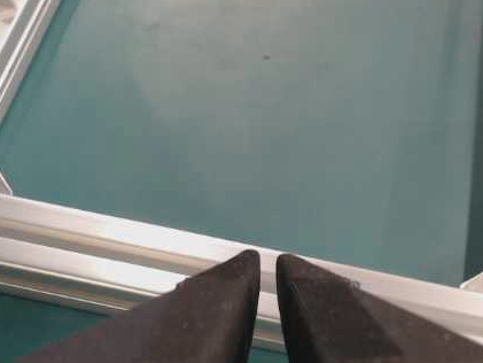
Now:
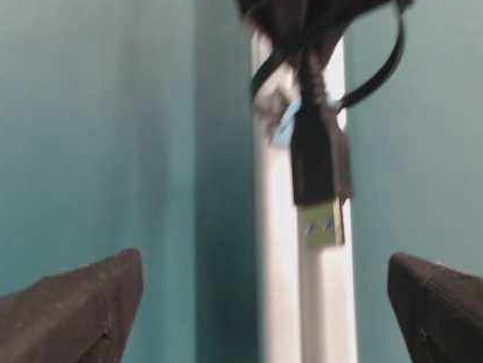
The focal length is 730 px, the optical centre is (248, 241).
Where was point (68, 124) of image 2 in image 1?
[388, 68]
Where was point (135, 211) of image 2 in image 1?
[432, 130]
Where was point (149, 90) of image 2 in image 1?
[449, 60]
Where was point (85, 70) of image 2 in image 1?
[404, 40]
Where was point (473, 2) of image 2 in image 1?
out of view
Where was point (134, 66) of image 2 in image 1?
[439, 44]
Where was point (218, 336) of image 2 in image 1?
out of view
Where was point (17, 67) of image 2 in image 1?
[357, 29]
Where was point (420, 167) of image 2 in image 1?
out of view
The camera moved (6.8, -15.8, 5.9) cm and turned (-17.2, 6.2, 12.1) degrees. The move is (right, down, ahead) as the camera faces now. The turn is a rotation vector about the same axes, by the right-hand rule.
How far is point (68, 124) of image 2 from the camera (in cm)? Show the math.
Match in image 1: (388, 68)
Lens distortion: small
Without the rotation = (388, 68) rotated by (17.2, -6.2, -12.1) degrees = (252, -205)
Disparity in y = -205 − 124 = -329 px
Pixels from centre = -205 − 241 = -446 px
Depth = (focal length × move down − pixels from centre × move ahead) ÷ disparity = (730 × (-15.8) − (-446) × 5.9) ÷ (-329) = (-11534 − (-2631.4)) ÷ (-329) = -8902.6 ÷ (-329) = 27.1 cm
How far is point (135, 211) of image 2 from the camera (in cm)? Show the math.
Match in image 1: (432, 130)
Lens distortion: small
Without the rotation = (432, 130) rotated by (17.2, -6.2, -12.1) degrees = (311, -139)
Disparity in y = -139 − 211 = -350 px
Pixels from centre = -139 − 241 = -380 px
Depth = (focal length × move down − pixels from centre × move ahead) ÷ disparity = (730 × (-15.8) − (-380) × 5.9) ÷ (-350) = (-11534 − (-2242)) ÷ (-350) = -9292 ÷ (-350) = 26.5 cm
